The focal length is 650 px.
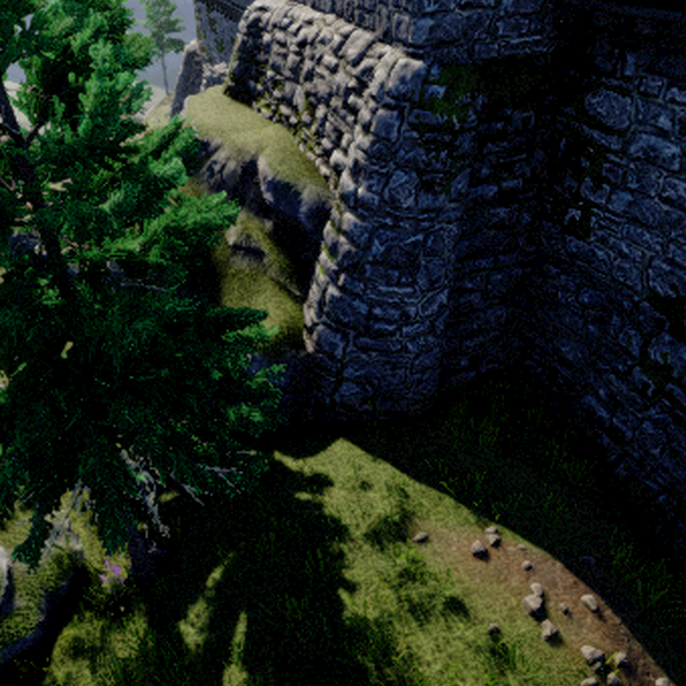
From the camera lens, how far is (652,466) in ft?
47.1

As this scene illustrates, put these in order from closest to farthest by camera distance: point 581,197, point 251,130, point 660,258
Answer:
point 660,258, point 581,197, point 251,130

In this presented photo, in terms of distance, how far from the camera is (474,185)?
1456 centimetres

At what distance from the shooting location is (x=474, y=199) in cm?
1464

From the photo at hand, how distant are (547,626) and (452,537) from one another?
7.03ft

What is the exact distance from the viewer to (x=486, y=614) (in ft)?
37.5

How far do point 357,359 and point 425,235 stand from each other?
3.18 m

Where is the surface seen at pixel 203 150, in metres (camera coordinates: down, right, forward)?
(-5.91, -4.30, 18.90)

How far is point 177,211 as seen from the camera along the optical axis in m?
8.68

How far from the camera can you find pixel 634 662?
36.7 ft

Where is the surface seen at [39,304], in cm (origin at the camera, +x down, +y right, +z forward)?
(-47, -357, 722)

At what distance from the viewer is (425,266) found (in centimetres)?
1415

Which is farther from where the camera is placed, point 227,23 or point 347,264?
point 227,23

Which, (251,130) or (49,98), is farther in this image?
(251,130)

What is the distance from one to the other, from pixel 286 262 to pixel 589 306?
289 inches

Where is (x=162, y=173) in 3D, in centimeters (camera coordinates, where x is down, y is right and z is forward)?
(-192, -203, 690)

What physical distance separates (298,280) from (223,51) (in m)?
28.2

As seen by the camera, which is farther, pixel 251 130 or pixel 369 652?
pixel 251 130

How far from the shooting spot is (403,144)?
1312cm

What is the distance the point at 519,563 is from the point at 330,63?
11.7 metres

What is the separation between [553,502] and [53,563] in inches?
387

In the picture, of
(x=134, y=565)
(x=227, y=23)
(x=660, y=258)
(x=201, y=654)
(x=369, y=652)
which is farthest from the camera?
(x=227, y=23)

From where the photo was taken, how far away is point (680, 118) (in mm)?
12189
